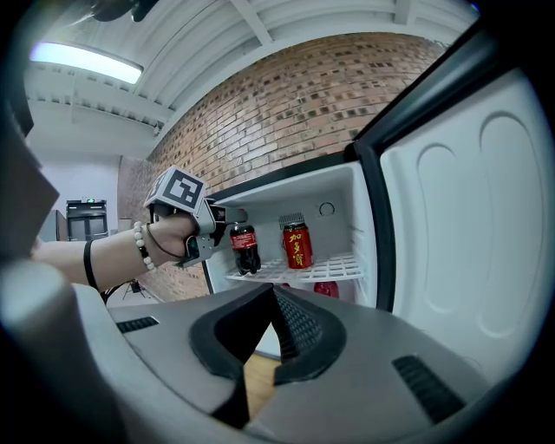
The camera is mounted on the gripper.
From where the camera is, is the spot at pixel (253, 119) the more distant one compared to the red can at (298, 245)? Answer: Yes
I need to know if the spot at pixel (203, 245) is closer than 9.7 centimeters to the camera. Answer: No
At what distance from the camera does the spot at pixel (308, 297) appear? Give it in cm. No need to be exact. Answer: 8 centimeters
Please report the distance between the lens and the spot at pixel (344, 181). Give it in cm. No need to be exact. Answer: 23 centimeters
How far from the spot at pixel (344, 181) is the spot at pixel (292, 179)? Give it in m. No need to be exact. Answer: 0.11 meters
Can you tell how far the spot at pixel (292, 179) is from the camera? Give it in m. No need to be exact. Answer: 0.22 meters
